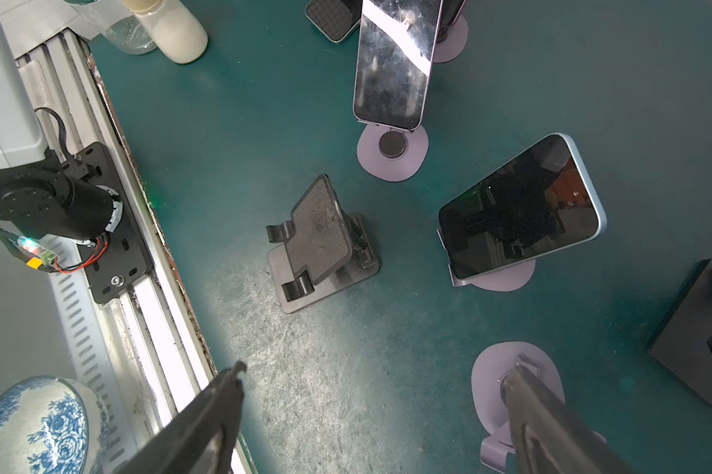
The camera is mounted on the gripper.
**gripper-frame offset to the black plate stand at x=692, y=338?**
29.5 centimetres to the right, 15.1 centimetres down, 14.6 centimetres forward

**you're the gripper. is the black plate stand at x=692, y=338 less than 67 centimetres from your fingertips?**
yes

